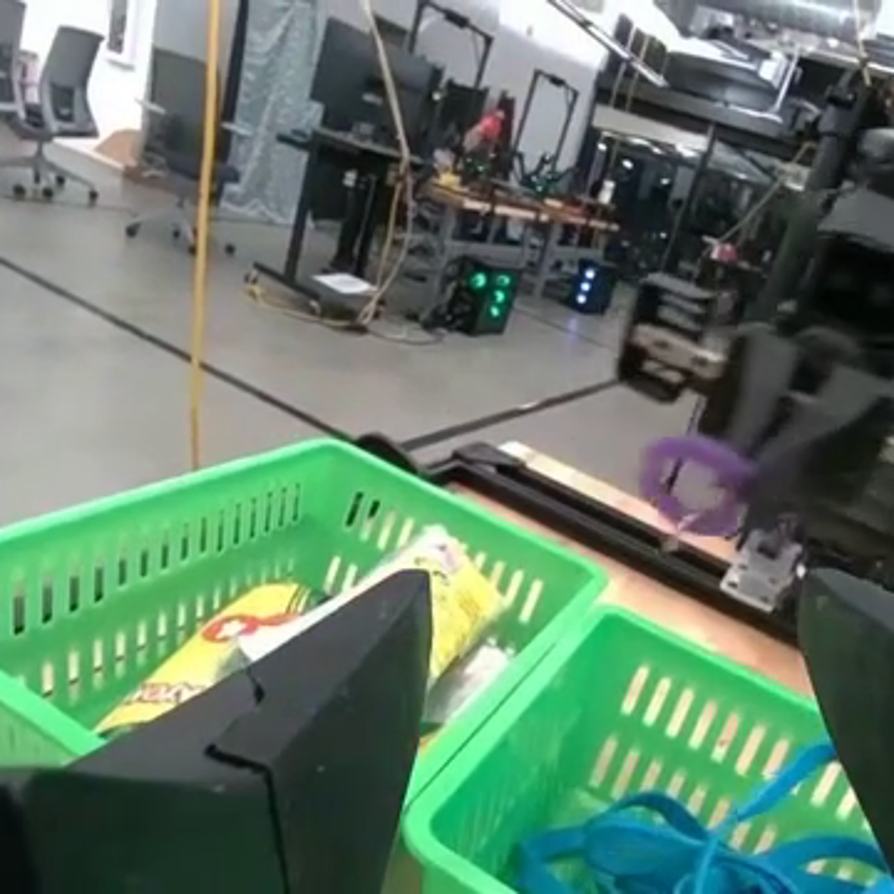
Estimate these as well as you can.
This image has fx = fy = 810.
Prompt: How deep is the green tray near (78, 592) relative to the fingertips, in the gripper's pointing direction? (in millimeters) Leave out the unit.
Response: 75

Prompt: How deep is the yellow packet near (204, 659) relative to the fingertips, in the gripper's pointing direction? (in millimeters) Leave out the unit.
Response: 77

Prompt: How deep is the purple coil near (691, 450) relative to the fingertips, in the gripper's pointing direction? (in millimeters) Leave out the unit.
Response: 190

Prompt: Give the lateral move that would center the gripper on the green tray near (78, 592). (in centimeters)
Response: left 12.4

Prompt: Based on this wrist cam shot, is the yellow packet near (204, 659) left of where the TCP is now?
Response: yep

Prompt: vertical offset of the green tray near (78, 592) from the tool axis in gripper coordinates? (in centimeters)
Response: down 4.3

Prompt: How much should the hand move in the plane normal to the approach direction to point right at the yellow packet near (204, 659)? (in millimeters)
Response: left 97, then down 63

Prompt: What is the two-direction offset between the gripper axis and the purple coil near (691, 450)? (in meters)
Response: right 0.044, then down 0.047

